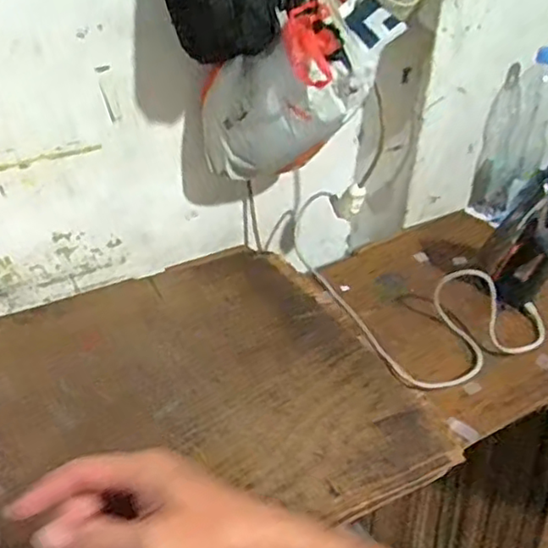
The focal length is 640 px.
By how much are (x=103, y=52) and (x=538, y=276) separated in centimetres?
80.8

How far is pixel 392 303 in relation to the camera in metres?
1.196

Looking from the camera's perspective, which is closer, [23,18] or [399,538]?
[23,18]

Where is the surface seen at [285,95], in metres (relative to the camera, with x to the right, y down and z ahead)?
(0.016, -0.261, 0.981)

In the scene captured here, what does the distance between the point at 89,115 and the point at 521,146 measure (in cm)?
86.0

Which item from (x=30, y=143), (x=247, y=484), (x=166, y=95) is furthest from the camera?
(x=166, y=95)

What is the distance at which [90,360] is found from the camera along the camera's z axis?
101.2cm

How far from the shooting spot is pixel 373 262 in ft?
4.388

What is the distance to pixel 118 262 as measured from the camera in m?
1.251

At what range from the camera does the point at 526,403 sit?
981 millimetres

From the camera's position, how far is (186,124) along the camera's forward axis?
121.4 centimetres

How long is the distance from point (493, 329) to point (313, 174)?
21.02 inches

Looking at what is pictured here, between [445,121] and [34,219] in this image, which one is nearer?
[34,219]

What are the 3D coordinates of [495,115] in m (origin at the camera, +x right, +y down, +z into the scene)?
(0.436, -0.308, 1.325)

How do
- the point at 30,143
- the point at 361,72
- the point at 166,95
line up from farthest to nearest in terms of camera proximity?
1. the point at 166,95
2. the point at 30,143
3. the point at 361,72

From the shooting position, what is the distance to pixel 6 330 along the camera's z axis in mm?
1068

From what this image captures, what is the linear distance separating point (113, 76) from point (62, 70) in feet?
0.272

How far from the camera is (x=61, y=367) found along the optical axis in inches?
39.43

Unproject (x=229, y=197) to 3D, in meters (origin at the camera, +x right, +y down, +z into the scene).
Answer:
(-0.093, -0.151, 1.318)

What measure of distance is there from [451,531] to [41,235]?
0.983 metres

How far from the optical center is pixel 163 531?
33.8 cm

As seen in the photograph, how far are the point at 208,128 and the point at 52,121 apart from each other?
25.6 cm
